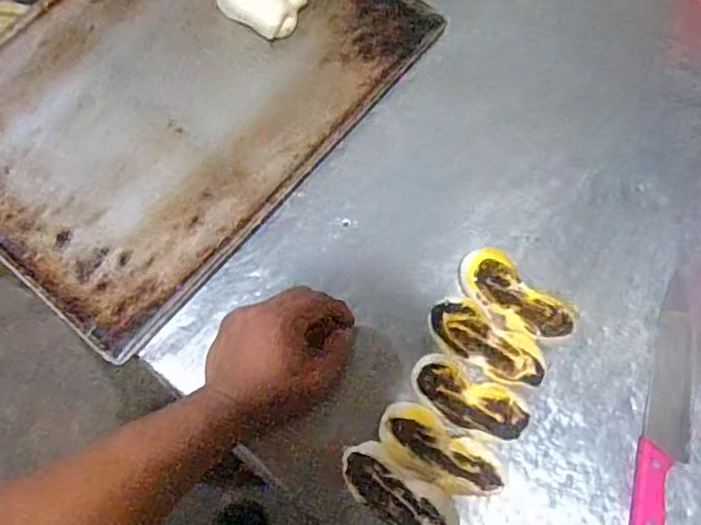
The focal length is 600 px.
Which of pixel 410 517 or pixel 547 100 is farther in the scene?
pixel 547 100

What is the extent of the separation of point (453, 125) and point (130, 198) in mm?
308

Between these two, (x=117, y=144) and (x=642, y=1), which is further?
(x=642, y=1)

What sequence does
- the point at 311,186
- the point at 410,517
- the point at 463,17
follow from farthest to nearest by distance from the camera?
the point at 463,17, the point at 311,186, the point at 410,517

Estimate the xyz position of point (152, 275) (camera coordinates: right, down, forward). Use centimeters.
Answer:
(-17.4, 1.2, 51.9)

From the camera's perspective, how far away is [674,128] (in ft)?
1.909

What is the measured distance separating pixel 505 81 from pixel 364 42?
0.141 metres

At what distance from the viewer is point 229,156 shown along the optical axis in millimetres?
559

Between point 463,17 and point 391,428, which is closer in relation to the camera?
point 391,428

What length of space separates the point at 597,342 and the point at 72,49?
1.835ft

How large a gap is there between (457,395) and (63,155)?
0.416 meters

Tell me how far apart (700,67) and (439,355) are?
1.248 ft

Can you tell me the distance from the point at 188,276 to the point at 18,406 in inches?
43.21

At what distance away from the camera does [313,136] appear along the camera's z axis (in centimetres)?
57.0

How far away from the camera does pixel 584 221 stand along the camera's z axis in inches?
21.98

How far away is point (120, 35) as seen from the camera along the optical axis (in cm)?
59.4

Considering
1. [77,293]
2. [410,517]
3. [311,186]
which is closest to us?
[410,517]

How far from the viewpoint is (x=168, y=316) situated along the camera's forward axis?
0.512 meters

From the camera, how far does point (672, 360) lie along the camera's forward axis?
52.2 centimetres

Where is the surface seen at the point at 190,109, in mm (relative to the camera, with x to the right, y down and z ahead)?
(-154, -147, 572)

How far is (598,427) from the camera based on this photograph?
19.90 inches

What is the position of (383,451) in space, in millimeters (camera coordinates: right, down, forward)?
(25, 148, 469)

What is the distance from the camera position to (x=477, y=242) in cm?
55.5
